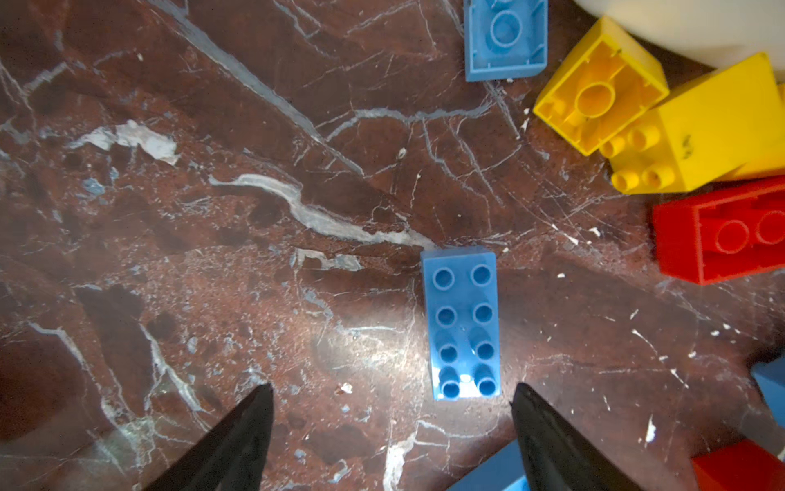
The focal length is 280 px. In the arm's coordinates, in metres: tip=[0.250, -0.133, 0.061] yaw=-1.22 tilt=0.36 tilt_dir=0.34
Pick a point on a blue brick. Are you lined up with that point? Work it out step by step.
Blue brick: at (505, 26)
Going straight down, the gripper lands at: (389, 335)
Offset right in the picture ≈ 0.050 m
Offset up in the picture ≈ 0.134 m
Picture right, in the arm's axes = (cos(yaw), sin(yaw)) = (cos(-1.22), sin(-1.22)) = (0.344, -0.939)
Picture up, in the arm's axes = (-sin(yaw), cos(yaw)) = (0.939, 0.344)
Move = offset right × picture right + offset up × picture up = 0.050 × (0.344, -0.939) + 0.134 × (0.939, 0.344) = (0.143, -0.001) m
Target = tip + move = (0.250, -0.133) + (0.143, -0.001) = (0.393, -0.134) m
Length of the move = √(0.143² + (-0.001)²) = 0.143 m
Lined up (within 0.02 m)? 0.143 ≥ 0.02, so no
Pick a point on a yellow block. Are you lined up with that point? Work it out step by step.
Yellow block: at (606, 84)
Going straight down, the gripper lands at: (389, 335)
Offset right in the picture ≈ 0.083 m
Offset up in the picture ≈ 0.105 m
Picture right, in the arm's axes = (cos(yaw), sin(yaw)) = (cos(-1.22), sin(-1.22)) = (0.344, -0.939)
Picture up, in the arm's axes = (-sin(yaw), cos(yaw)) = (0.939, 0.344)
Move = offset right × picture right + offset up × picture up = 0.083 × (0.344, -0.939) + 0.105 × (0.939, 0.344) = (0.127, -0.042) m
Target = tip + move = (0.250, -0.133) + (0.127, -0.042) = (0.377, -0.175) m
Length of the move = √(0.127² + (-0.042)²) = 0.134 m
Lined up (within 0.02 m)? 0.134 ≥ 0.02, so no
